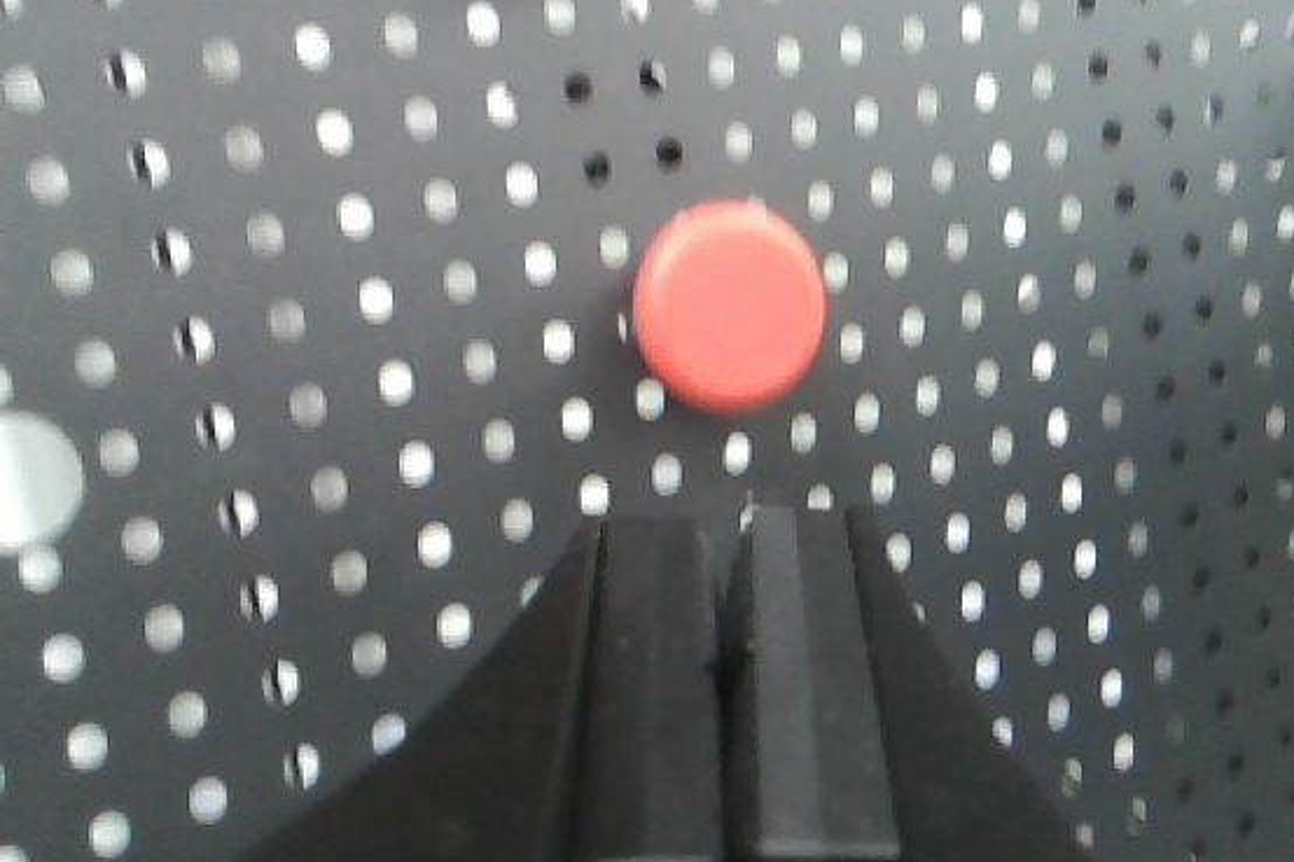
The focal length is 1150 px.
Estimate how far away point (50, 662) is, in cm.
19.4
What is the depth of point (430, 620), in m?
0.216
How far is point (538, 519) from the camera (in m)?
0.224
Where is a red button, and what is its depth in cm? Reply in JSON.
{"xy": [729, 295], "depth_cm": 21.8}
